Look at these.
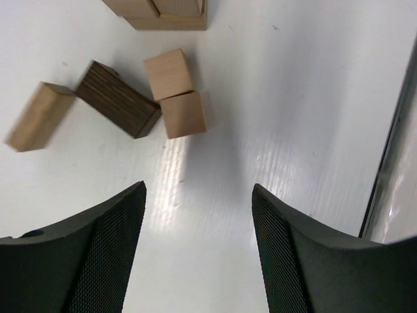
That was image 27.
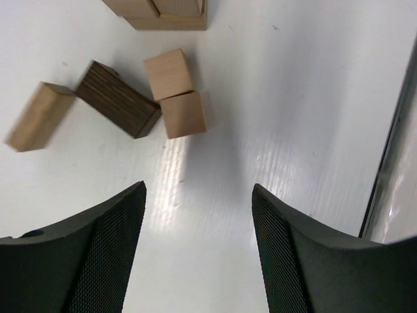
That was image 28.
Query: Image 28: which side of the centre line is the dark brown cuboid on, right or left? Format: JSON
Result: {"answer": "left"}
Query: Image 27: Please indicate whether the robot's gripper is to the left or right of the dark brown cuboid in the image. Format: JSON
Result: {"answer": "right"}
